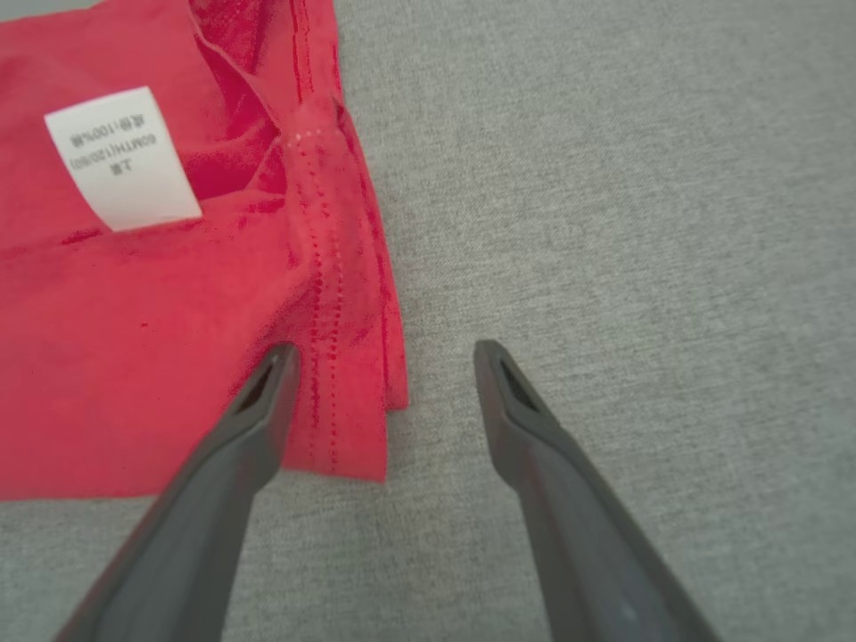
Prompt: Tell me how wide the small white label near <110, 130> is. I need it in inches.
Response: roughly 1.1 in

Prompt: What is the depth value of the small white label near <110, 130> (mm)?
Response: roughly 105 mm

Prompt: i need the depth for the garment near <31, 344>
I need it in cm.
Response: roughly 13.5 cm

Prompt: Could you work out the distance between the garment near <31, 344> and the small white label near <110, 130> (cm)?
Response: roughly 7.5 cm

